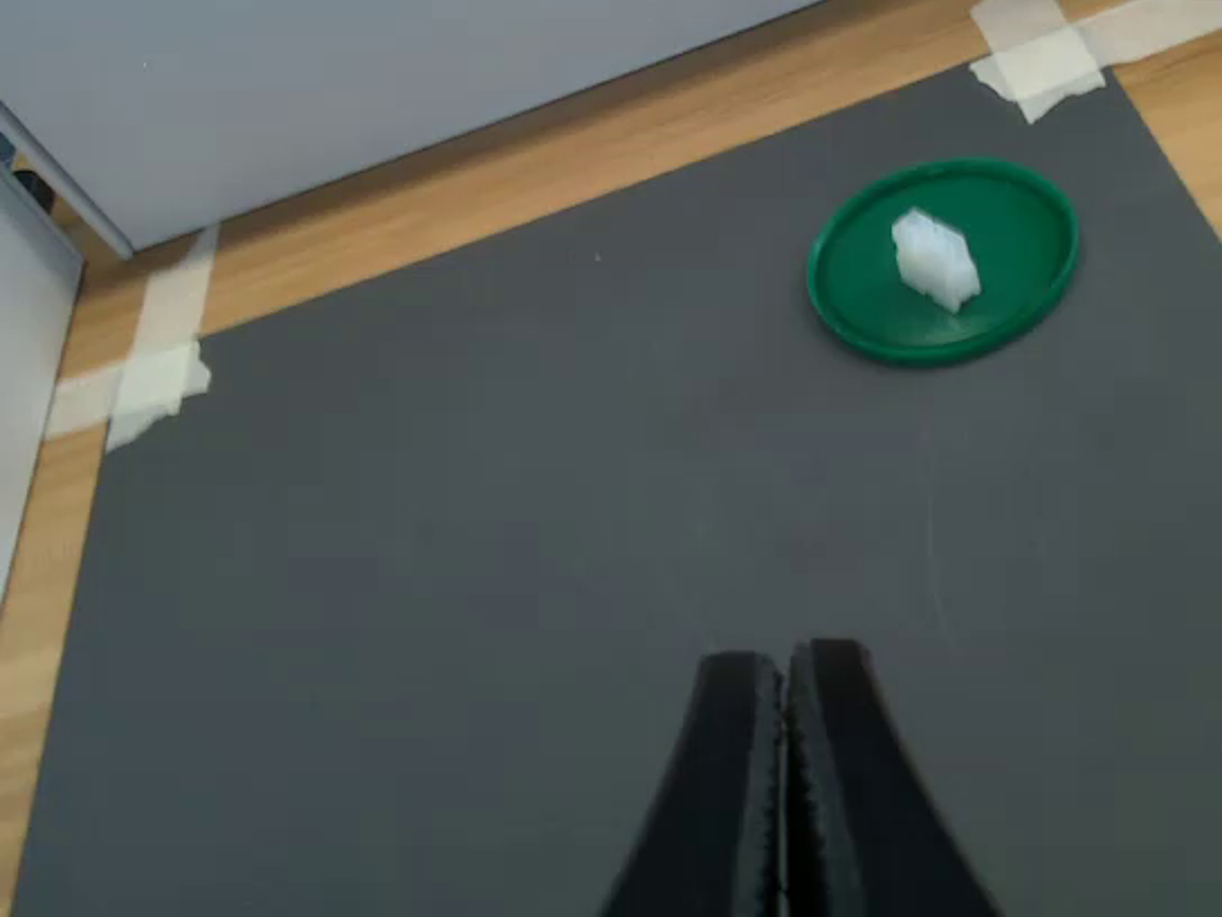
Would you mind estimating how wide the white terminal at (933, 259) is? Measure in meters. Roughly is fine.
Just about 0.02 m.

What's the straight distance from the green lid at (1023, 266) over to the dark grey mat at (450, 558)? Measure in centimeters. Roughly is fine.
~20 cm

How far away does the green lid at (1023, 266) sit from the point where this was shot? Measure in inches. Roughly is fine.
17 in from the camera.

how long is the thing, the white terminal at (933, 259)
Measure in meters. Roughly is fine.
That's around 0.03 m.

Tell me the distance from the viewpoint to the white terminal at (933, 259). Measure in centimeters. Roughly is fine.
Somewhere near 43 cm.

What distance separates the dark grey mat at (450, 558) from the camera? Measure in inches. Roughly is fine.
It's about 17 in away.

